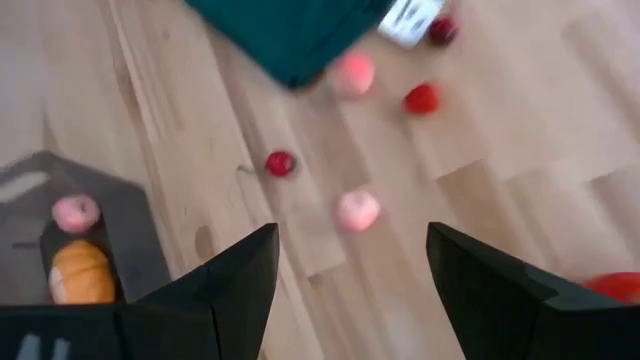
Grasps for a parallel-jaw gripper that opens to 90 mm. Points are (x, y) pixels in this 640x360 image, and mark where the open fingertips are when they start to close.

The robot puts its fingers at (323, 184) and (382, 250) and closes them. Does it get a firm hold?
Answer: Yes

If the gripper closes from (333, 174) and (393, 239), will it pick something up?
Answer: Yes

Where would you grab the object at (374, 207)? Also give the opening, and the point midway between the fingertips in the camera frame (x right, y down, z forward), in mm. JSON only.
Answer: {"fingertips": [[339, 240], [374, 182]], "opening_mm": 52, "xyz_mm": [24, 24, 253]}

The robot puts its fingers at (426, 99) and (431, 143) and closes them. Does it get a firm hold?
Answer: No

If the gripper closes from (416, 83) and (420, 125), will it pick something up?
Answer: Yes

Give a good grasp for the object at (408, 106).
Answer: [[419, 79], [423, 128]]

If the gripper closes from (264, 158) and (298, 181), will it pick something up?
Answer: Yes

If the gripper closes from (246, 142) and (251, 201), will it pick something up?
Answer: No

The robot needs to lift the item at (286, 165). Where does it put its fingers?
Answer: [[269, 187], [296, 143]]

